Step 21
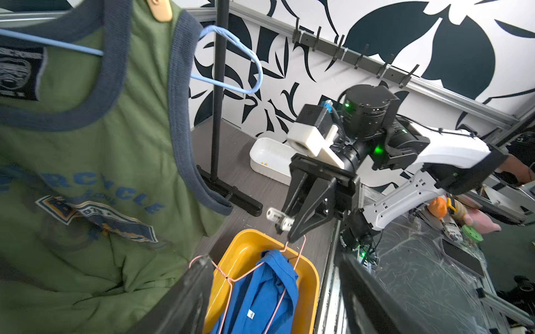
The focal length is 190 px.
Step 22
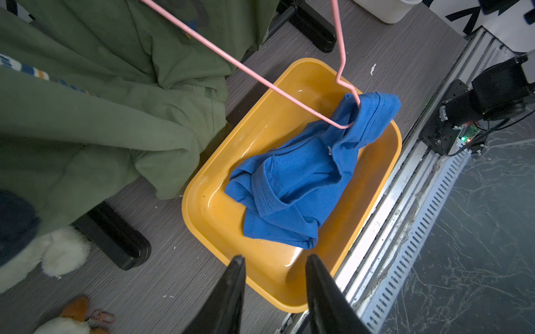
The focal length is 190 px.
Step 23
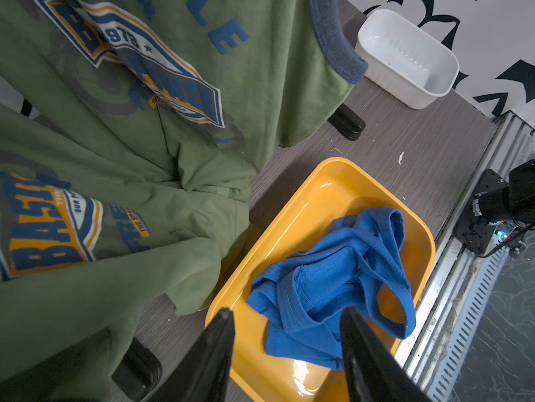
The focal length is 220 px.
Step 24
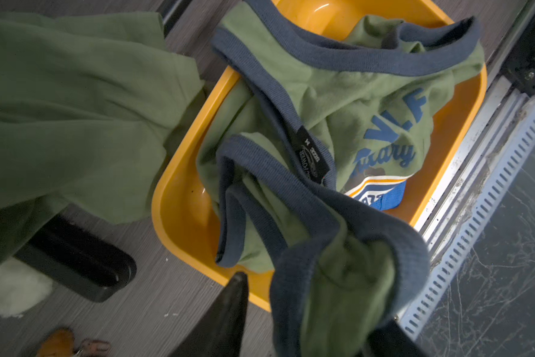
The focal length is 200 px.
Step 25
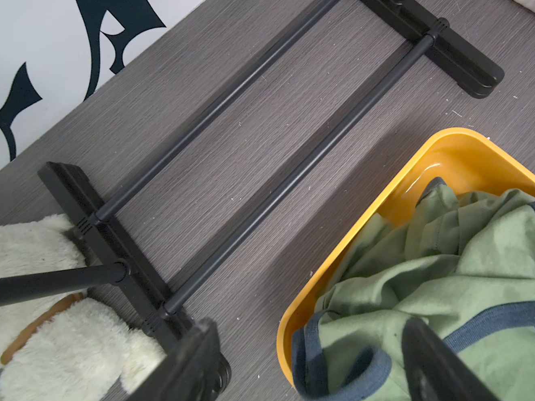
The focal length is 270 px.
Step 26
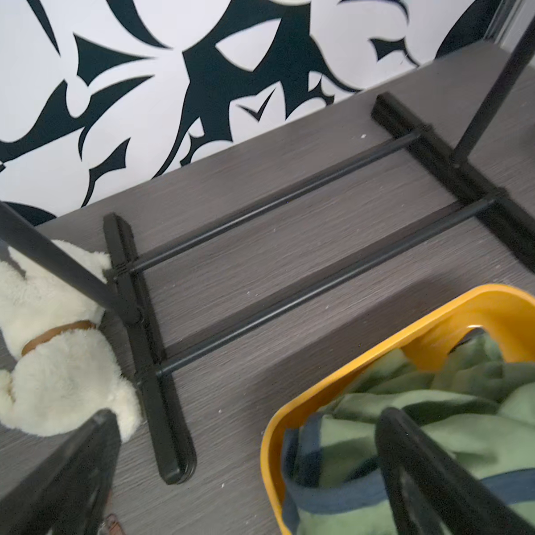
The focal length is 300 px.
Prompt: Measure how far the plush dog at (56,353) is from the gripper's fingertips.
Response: about 339 millimetres

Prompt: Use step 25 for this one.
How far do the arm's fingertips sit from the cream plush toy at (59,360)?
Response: about 355 millimetres

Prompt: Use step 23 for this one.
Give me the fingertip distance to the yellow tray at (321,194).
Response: about 365 millimetres

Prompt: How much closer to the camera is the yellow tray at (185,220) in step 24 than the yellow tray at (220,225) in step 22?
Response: 105 millimetres

